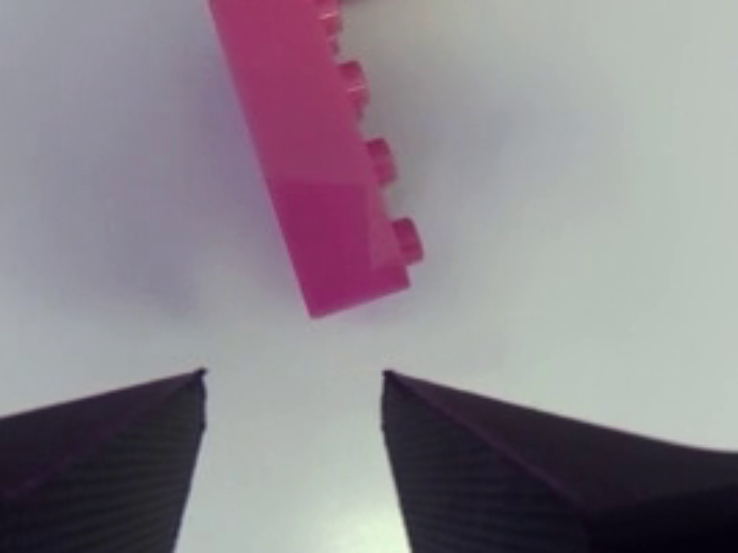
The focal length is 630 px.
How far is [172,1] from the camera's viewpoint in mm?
135

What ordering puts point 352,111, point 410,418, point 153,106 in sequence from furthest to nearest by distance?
point 153,106
point 352,111
point 410,418

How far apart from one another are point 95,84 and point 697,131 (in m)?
0.155

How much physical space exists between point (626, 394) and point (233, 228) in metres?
0.106

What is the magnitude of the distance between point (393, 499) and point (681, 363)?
82 mm

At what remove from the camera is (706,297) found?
0.152 meters

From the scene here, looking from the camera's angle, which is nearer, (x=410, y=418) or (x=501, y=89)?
(x=410, y=418)

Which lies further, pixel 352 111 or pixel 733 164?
pixel 733 164

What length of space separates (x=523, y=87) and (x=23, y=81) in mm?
123

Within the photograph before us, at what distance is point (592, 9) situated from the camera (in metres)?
0.145

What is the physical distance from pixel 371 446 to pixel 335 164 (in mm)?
70

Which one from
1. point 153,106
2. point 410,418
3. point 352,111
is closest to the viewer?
point 410,418

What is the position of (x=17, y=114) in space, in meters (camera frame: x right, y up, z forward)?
(-0.086, 0.039, 0.134)

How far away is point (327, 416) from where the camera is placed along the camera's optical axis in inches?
5.69

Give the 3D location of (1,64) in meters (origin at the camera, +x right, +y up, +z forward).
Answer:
(-0.092, 0.052, 0.132)

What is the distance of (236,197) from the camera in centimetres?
14.0

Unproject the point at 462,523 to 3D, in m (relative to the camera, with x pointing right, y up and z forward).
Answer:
(0.011, -0.029, 0.070)

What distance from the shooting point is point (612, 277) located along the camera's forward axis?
0.488 ft

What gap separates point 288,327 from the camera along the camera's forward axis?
14.2 centimetres

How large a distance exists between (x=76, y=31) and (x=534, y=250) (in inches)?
4.87

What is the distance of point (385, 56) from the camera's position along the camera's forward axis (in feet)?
0.462

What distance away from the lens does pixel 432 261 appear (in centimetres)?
14.4
